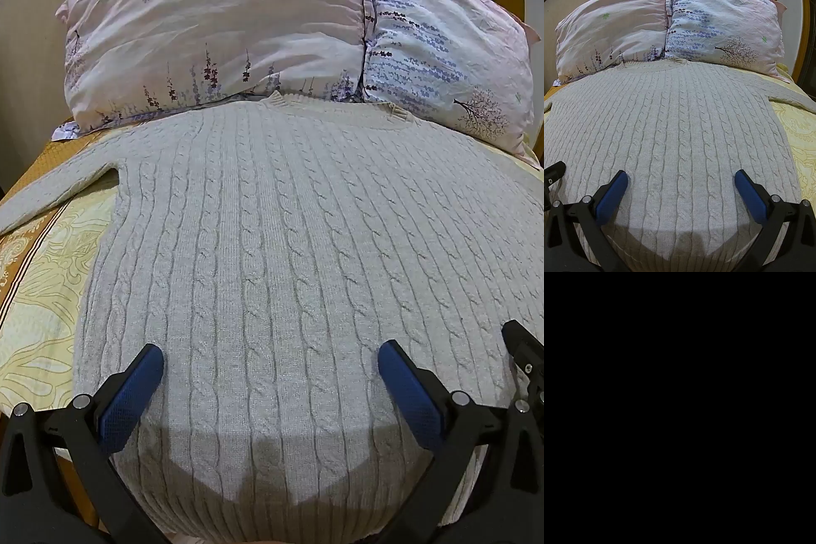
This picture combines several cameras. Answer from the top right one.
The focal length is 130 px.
Camera-to-pixel <629, 61> range? Measure in inches.
=> Approx. 13.5 inches.
Camera-to-pixel <768, 162> range? Measure in inches.
=> Approx. 4.5 inches.
Camera-to-pixel <752, 93> range? Measure in inches.
=> Approx. 8.4 inches.
Camera-to-pixel <638, 89> range? Measure in inches.
=> Approx. 8.9 inches.
